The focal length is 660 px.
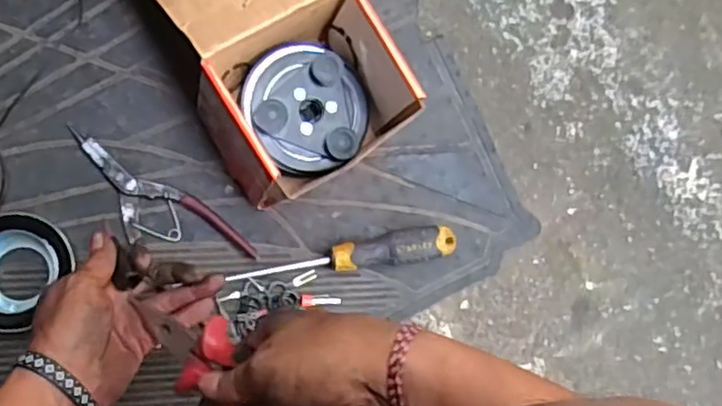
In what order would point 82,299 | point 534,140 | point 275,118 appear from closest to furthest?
point 82,299, point 275,118, point 534,140

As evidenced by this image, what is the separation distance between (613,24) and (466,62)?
0.551ft

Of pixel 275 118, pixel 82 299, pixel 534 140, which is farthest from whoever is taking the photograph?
pixel 534 140

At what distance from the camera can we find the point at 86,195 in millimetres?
550

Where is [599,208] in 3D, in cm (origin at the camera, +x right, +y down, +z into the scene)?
(23.3, 0.6, 68.7)

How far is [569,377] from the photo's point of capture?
666mm

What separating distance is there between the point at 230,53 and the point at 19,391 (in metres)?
0.305

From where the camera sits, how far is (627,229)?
69.1cm

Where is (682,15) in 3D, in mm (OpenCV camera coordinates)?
(328, -193, 734)

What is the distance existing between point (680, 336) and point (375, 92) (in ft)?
1.305

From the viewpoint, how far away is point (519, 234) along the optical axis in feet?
2.146

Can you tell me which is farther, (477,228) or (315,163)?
(477,228)

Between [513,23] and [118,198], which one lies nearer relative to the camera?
[118,198]

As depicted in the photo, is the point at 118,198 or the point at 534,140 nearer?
the point at 118,198

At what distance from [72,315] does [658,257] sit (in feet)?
1.847

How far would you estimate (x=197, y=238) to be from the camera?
0.569m

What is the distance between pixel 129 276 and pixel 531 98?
424 mm

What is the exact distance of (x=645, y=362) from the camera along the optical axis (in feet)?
2.256

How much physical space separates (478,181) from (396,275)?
0.391 ft

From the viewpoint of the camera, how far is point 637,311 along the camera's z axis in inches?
27.01

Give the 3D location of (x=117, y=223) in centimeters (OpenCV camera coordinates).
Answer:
(-21.0, 1.8, 54.9)

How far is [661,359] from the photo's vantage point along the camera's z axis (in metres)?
0.692

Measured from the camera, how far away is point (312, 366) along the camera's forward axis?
328 mm
